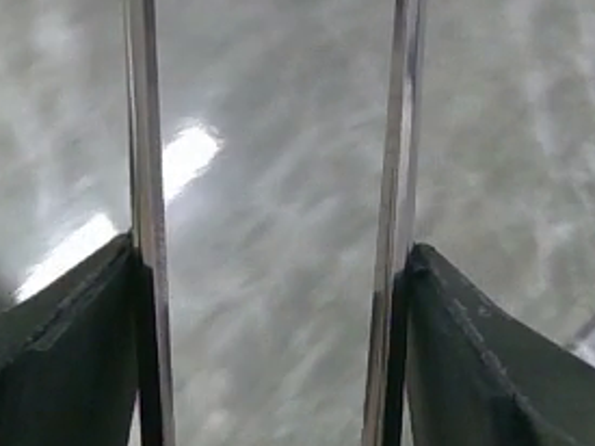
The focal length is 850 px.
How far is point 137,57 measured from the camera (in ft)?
1.007

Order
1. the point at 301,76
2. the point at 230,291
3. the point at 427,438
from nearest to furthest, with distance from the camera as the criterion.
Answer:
1. the point at 427,438
2. the point at 301,76
3. the point at 230,291

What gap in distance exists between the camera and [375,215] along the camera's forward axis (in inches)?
14.12

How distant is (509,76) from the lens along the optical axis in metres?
0.353

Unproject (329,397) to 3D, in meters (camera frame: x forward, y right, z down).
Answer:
(0.382, 0.015, 0.076)

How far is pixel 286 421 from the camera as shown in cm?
38.0

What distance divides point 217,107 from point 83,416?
0.226 meters

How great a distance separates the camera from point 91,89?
0.310 metres

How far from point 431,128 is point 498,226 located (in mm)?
58

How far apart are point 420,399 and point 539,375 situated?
0.131ft

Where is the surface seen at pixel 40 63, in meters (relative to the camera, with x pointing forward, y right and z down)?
(0.302, -0.093, -0.057)

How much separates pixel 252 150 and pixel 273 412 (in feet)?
0.390

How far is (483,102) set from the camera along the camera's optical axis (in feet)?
1.161

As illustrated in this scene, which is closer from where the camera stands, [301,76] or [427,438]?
[427,438]

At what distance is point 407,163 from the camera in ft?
1.140

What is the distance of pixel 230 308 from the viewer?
354mm

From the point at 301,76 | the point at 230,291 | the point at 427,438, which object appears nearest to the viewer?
the point at 427,438

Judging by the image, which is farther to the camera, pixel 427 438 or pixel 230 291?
pixel 230 291

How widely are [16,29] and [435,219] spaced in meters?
0.186

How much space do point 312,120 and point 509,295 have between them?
129 mm

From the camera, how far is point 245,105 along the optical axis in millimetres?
327

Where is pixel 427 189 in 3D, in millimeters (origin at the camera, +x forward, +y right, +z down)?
(360, 55, -15)
